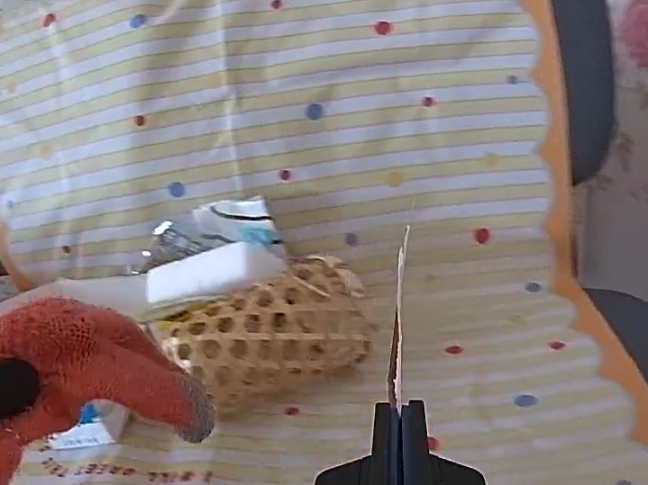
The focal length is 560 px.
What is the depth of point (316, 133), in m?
0.467
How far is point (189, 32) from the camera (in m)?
0.431
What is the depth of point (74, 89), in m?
0.430
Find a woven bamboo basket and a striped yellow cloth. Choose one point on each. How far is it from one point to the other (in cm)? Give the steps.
Woven bamboo basket: at (301, 326), depth ≈ 36.5 cm
Striped yellow cloth: at (367, 86), depth ≈ 46.3 cm
Difference in the image plane ≈ 20.4 cm
Depth difference = 46.3 - 36.5 = 9.8 cm
Distance = √(difference in the image plane² + depth difference²) = √(20.4² + 9.8²) = 22.6 cm
